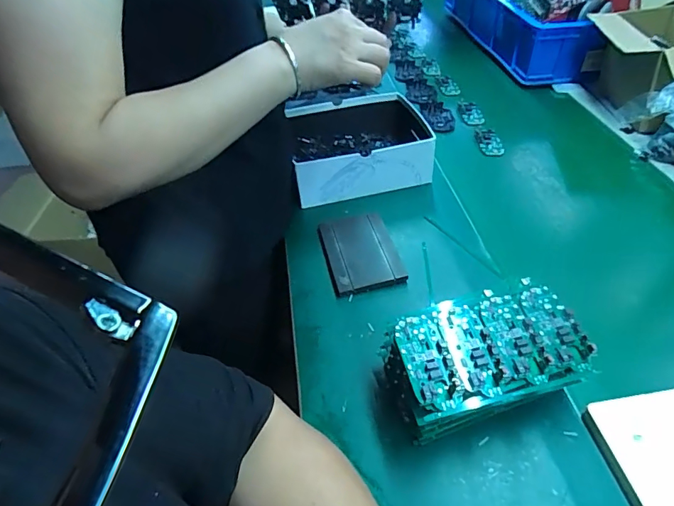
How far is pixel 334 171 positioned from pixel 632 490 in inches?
21.35

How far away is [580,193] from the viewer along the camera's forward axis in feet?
3.141

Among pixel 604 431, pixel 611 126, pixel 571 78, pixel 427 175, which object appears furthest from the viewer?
pixel 571 78

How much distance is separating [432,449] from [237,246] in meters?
0.383

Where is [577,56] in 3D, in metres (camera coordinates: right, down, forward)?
(0.568, -0.462, 1.023)

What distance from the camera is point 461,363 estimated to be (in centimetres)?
43.1

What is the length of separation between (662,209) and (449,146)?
1.379 ft

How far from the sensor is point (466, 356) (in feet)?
1.430

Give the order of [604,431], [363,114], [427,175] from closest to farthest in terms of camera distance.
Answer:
[604,431]
[427,175]
[363,114]

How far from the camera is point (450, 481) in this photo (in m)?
0.433

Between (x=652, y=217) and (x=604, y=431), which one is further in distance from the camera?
(x=652, y=217)

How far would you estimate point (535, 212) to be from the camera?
2.965ft

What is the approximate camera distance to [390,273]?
61.0cm

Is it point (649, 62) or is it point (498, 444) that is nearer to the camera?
point (498, 444)

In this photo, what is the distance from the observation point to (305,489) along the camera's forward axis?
1.216 ft

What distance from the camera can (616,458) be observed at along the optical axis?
0.433m

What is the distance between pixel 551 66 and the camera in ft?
3.484

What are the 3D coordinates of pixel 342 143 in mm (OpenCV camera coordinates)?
(12, -205, 840)

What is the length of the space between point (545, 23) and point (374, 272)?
753 millimetres

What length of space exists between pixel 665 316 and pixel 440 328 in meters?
0.616

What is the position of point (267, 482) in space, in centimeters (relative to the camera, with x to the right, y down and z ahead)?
(-5.8, 19.4, 38.1)

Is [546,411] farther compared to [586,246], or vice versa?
[586,246]

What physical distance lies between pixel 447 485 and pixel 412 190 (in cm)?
47.4
